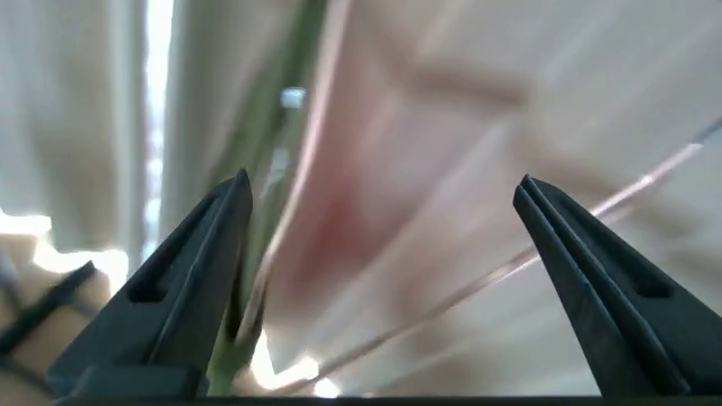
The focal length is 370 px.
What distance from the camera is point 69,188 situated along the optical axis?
699 mm

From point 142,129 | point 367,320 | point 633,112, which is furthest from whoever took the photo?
point 367,320

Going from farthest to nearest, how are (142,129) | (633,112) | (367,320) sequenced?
(367,320), (142,129), (633,112)

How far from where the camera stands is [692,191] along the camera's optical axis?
372 mm

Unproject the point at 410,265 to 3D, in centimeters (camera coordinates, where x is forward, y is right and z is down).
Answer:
(59.1, 8.2, 9.9)

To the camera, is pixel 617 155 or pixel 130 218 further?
pixel 130 218

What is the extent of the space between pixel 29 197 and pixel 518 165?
3.157 feet

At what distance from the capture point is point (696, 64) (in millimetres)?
295

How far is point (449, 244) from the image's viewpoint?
1.742ft

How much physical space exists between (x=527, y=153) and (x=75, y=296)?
1.033 meters

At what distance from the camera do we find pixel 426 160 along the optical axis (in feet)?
1.467

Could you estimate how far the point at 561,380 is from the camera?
0.723 meters

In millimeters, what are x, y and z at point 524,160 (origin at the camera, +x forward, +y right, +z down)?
(412, 186, -50)

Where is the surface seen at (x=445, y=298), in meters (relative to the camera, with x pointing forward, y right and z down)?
(0.624, 0.146, 0.161)

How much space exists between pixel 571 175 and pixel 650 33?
15.4 centimetres

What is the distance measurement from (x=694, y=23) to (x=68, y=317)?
3.846ft

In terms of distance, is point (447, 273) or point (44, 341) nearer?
point (447, 273)

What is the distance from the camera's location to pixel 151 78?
1.472 ft

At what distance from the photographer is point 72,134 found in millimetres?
564

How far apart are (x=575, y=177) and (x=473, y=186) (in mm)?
112

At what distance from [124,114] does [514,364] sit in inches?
31.98

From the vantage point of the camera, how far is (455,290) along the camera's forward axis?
0.604 metres
